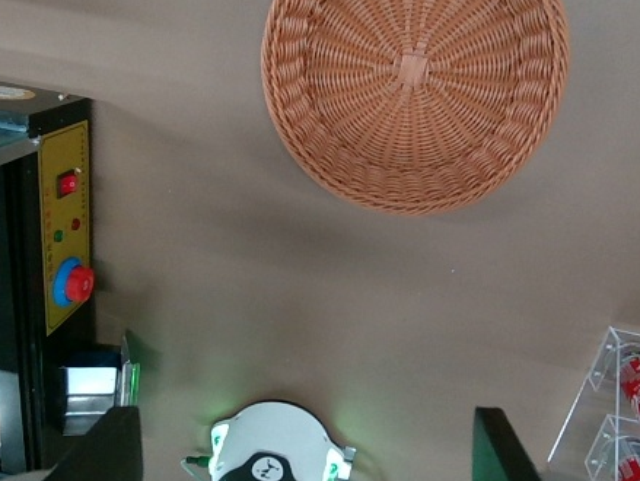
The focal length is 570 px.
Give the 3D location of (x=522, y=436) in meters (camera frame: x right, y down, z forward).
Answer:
(0.272, 0.263, 0.744)

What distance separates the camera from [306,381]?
2.490ft

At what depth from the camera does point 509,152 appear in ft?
1.848

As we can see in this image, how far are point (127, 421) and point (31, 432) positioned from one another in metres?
0.636

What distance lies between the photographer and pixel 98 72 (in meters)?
0.638

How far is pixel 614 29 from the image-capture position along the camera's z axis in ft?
1.785

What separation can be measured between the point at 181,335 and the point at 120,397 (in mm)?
104

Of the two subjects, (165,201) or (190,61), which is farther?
(165,201)

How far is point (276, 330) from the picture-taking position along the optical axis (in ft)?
2.413

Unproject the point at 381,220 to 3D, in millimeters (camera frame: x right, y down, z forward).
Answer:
(72, -23, 657)

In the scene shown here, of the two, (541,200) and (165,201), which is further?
(165,201)

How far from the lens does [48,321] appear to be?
0.646 meters

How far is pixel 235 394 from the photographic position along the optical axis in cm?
78.4

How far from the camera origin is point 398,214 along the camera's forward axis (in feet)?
2.140

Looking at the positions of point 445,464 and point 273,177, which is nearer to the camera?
point 273,177

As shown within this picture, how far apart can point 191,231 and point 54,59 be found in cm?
24.2

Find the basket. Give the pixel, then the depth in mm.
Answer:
(416, 53), 573 mm

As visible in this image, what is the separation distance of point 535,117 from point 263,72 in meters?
0.271
